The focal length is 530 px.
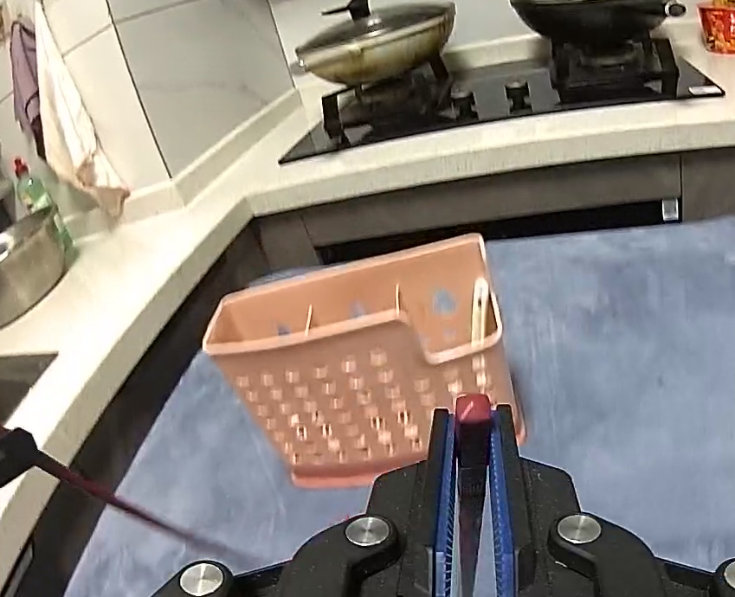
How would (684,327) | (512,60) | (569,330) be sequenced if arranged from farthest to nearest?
(512,60), (569,330), (684,327)

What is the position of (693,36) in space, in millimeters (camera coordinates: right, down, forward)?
(718, -615, 959)

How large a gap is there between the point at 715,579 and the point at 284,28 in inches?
56.64

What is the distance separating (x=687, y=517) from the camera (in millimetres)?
272

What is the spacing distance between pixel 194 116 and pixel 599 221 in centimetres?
76.0

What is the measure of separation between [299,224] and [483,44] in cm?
66.3

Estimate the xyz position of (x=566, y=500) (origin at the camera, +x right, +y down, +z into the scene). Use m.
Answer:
(0.033, 0.035, 0.082)

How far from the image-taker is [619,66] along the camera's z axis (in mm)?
825

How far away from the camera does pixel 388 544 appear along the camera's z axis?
7.3 cm

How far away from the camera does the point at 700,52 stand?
88.5 centimetres

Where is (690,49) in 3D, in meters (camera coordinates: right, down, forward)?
(0.674, -0.551, 0.917)

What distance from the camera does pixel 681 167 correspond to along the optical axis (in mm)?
657

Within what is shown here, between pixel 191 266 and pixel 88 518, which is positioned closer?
pixel 88 518

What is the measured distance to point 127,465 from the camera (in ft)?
1.934

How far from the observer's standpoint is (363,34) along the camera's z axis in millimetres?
881

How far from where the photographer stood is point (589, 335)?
43.3 centimetres

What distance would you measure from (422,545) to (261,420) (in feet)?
1.024

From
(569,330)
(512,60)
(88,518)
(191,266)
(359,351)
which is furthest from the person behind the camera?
(512,60)

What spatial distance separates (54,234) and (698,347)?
977mm

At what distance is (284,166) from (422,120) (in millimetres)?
253

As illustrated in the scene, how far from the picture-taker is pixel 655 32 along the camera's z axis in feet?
3.262

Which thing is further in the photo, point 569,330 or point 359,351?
point 569,330

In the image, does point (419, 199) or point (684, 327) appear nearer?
point (684, 327)
